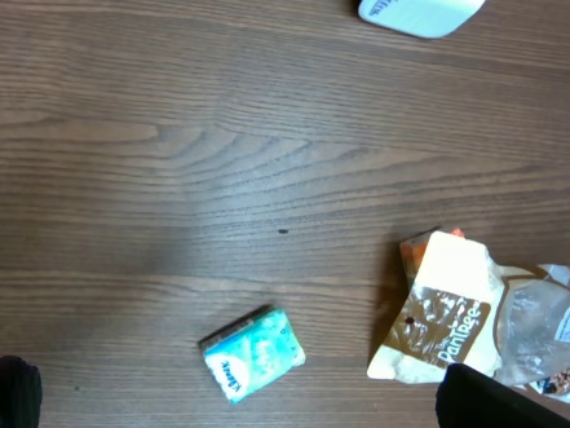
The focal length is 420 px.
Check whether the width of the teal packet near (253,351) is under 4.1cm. No
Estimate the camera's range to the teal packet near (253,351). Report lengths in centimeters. 34.1cm
